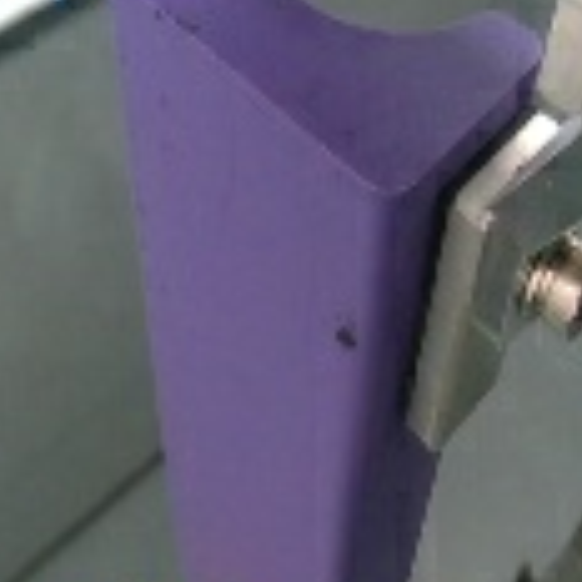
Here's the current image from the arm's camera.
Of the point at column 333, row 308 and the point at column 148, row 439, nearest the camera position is the point at column 333, row 308.
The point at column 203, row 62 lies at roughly 12.4 centimetres from the camera.
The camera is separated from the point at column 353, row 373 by 12.7 centimetres.
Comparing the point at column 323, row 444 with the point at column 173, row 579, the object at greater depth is the point at column 173, row 579.
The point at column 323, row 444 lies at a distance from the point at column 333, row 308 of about 2.6 centimetres.
